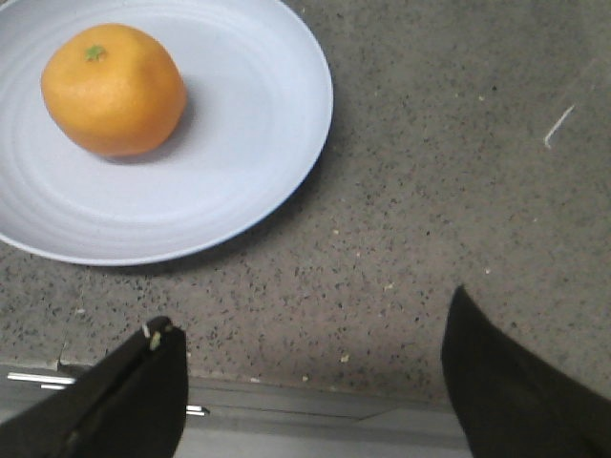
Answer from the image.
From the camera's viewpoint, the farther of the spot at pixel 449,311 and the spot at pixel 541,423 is the spot at pixel 449,311.
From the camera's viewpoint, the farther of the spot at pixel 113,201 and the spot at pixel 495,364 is the spot at pixel 113,201.
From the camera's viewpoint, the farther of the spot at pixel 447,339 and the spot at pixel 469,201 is the spot at pixel 469,201.
